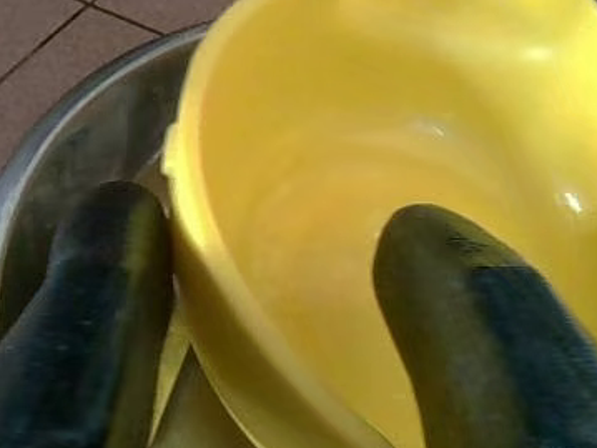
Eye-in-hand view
Estimate the camera's range to the point at (403, 5). In centimetres, please.
15.2
Estimate the camera's range to the point at (107, 197). In centimetres, please.
9.0
Estimate the camera's range to the point at (87, 40). In centimetres, please.
19.5
Estimate the camera's range to the point at (281, 358). In centimetres, please.
8.1
Estimate the camera's range to the point at (122, 327). In centimetres, please.
6.6
